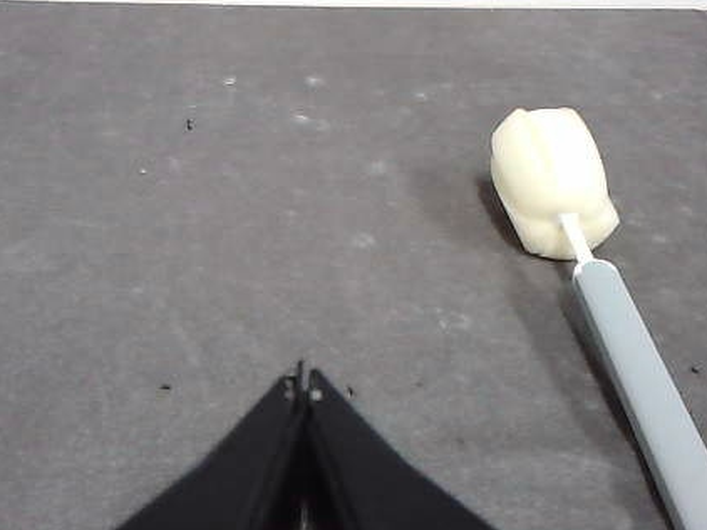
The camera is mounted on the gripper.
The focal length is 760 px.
Question: Compute the depth of pixel (615, 198) in camera coordinates.
A) 16.6 centimeters
B) 27.5 centimeters
C) 45.5 centimeters
Answer: C

Question: Compute the depth of pixel (104, 96) in camera coordinates.
A) 112.7 centimeters
B) 52.4 centimeters
Answer: B

Question: Compute the depth of pixel (176, 222) in camera coordinates.
A) 24.1 centimeters
B) 39.4 centimeters
C) 14.7 centimeters
Answer: B

Question: Compute the depth of pixel (310, 351) in camera coordinates.
A) 64.9 centimeters
B) 31.9 centimeters
Answer: B

Question: Compute the depth of pixel (240, 180) in camera coordinates.
A) 23.7 centimeters
B) 43.8 centimeters
Answer: B

